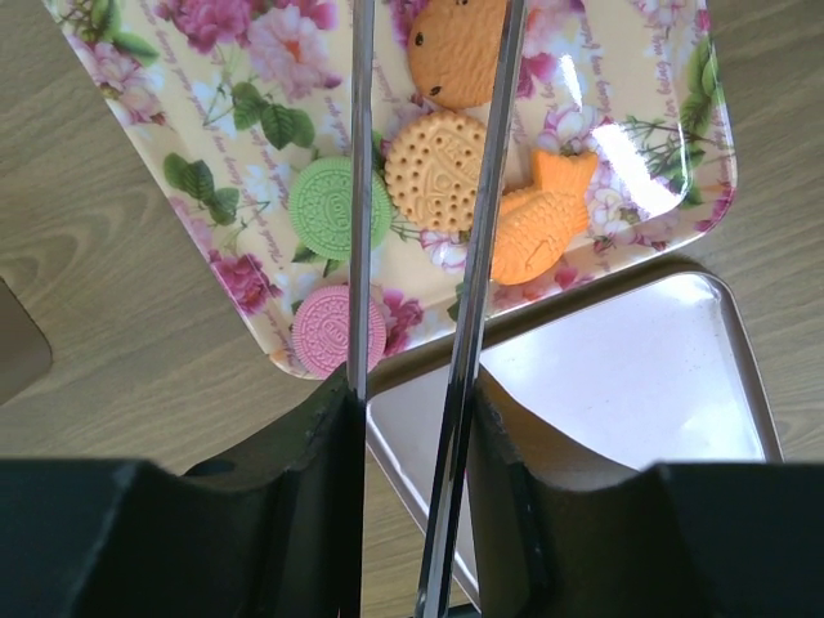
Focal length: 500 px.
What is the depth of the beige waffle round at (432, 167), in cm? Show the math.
Real span ≈ 4.5 cm
Endpoints: (423, 227), (441, 113)
Apparent span = √((441 − 423)² + (227 − 113)²) = 115 px
Depth = focal length × real span ÷ apparent span = 500 × 4.5 ÷ 115 = 19.6 cm
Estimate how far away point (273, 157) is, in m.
0.213
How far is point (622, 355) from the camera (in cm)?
24.1
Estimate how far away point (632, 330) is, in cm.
23.5
